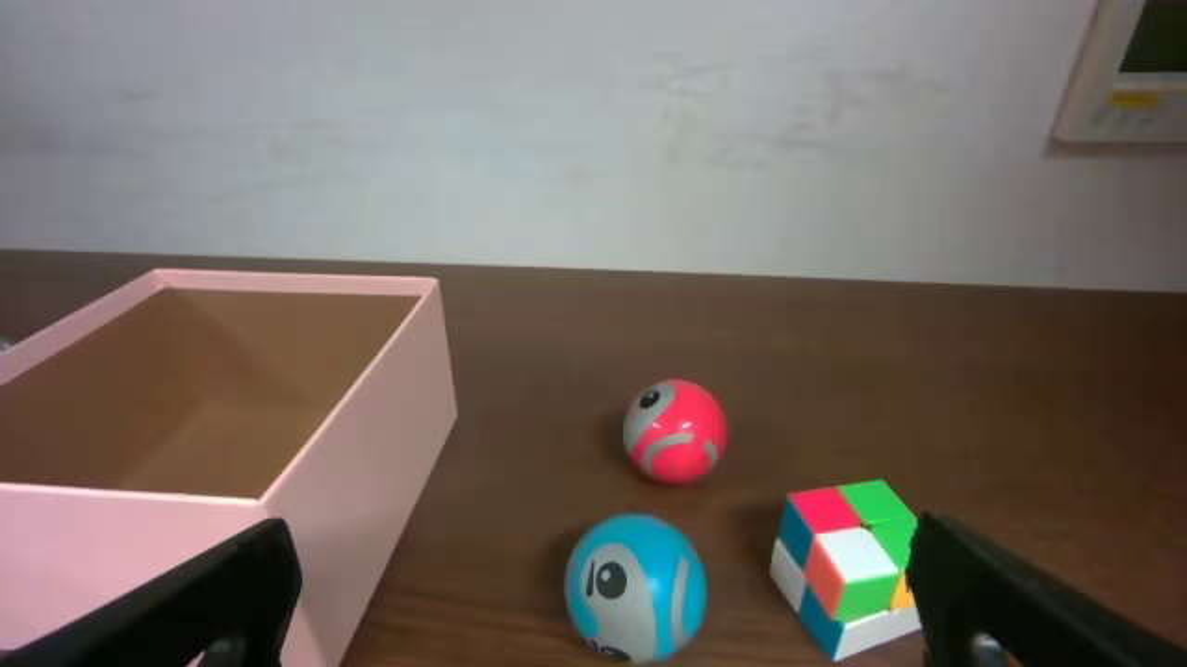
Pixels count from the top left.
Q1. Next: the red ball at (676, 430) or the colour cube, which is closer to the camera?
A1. colour cube

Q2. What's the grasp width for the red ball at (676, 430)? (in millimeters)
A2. 57

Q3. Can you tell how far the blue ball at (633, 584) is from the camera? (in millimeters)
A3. 232

